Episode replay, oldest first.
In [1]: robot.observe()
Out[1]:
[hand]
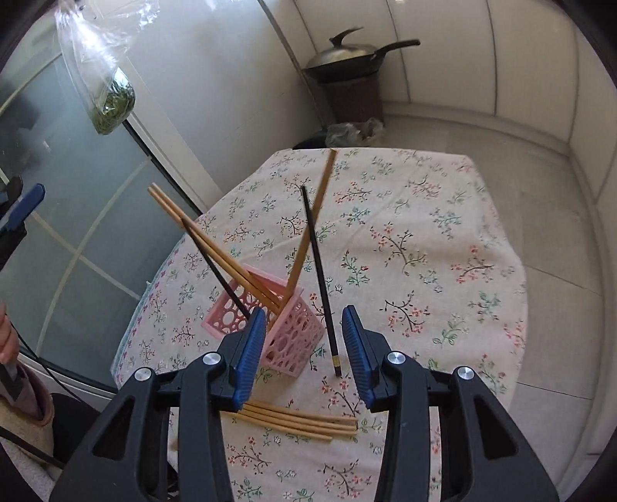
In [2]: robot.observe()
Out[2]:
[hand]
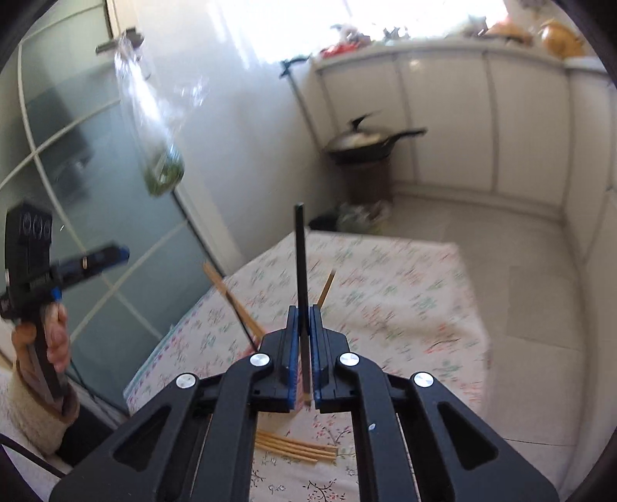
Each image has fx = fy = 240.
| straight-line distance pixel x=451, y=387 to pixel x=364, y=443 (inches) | 12 |
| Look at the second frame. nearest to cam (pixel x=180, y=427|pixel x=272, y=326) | pixel x=180, y=427 |
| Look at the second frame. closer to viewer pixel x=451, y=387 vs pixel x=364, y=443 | pixel x=364, y=443 |
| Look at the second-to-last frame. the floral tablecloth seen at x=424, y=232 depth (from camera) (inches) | 11 |
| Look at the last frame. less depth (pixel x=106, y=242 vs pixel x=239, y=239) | pixel x=106, y=242 |
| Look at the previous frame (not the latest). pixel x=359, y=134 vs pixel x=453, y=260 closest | pixel x=453, y=260 |
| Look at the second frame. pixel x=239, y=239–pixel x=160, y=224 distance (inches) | 13 |
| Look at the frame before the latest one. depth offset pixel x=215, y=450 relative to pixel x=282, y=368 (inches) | -7 |
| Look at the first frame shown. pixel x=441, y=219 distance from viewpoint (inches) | 11 |
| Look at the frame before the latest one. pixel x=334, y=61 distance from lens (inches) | 23 |
